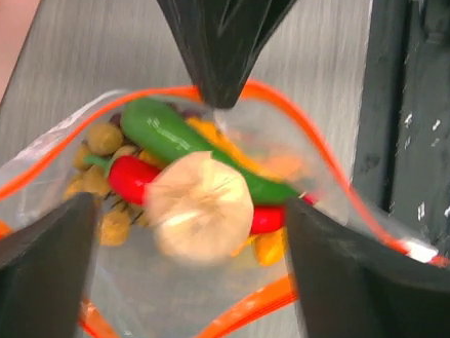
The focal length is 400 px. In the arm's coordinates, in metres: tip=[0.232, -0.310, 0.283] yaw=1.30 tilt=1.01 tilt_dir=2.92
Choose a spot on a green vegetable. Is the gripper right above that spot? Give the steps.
Green vegetable: at (161, 133)
Going straight down, the gripper lands at: (212, 205)
Error right in the picture ≈ -0.019 m
Error up in the picture ≈ 0.036 m
Picture right, in the arm's axes = (cos(yaw), sin(yaw)) = (cos(1.30), sin(1.30)) = (0.267, 0.964)
Picture up, in the arm's axes = (-sin(yaw), cos(yaw)) = (-0.964, 0.267)
Move = error right * picture right + error up * picture up = -0.019 * (0.267, 0.964) + 0.036 * (-0.964, 0.267) = (-0.040, -0.009) m
Target = tip + move = (0.232, -0.310) + (-0.040, -0.009) = (0.192, -0.319) m
Length of the move = sqrt((-0.040)^2 + (-0.009)^2) = 0.041 m
Lined up (within 0.02 m)? 0.041 >= 0.02, so no
